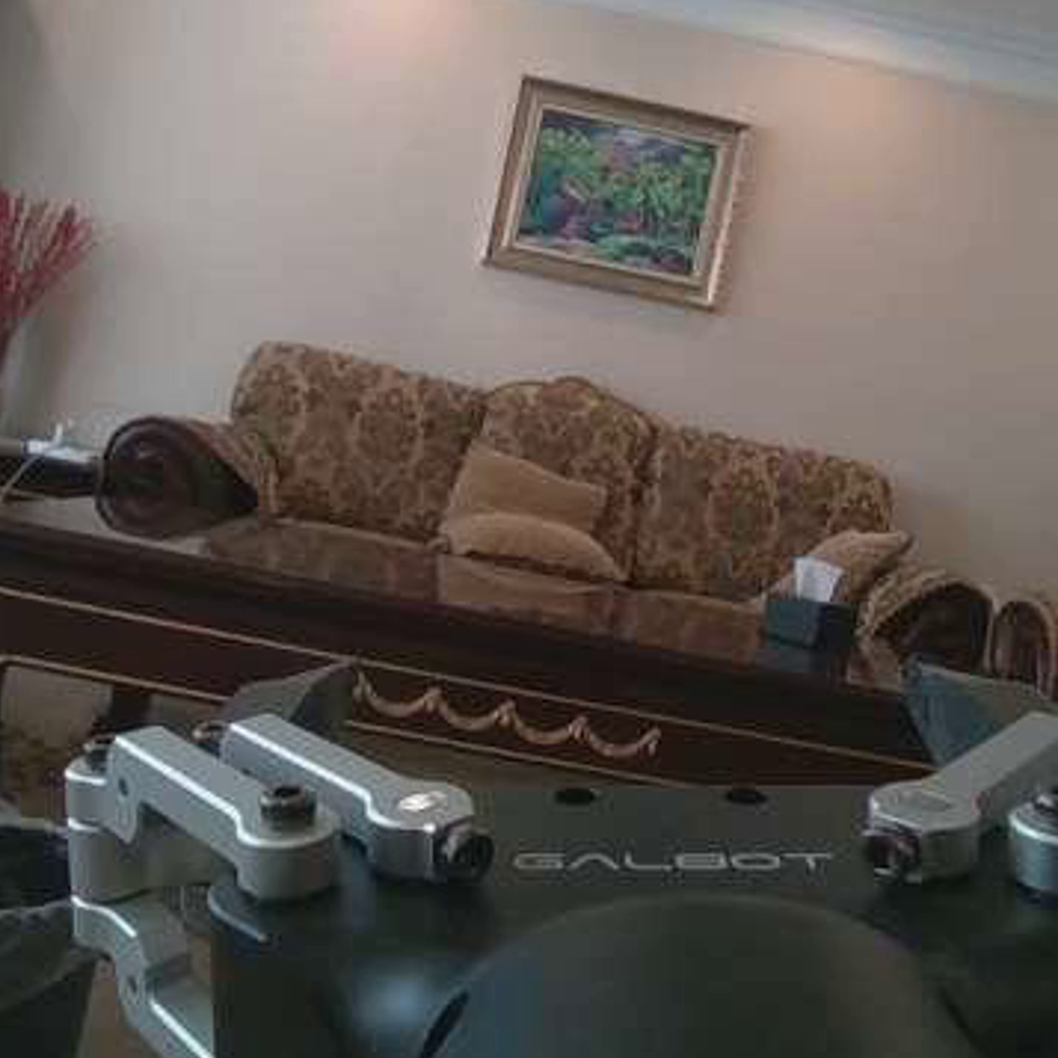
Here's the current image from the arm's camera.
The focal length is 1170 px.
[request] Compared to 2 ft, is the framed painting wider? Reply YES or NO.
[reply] YES
